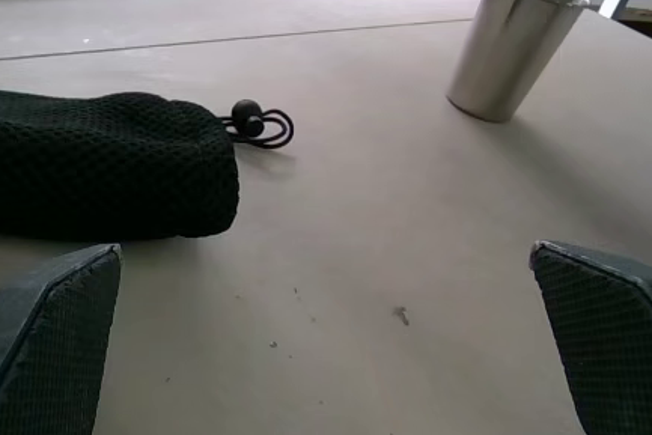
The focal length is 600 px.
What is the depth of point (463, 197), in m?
0.275
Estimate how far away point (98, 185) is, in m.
0.180
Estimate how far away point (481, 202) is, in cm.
27.5
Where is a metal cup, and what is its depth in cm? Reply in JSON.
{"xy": [529, 11], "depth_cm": 31.6}
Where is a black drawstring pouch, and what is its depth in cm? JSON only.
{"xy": [127, 166], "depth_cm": 18.1}
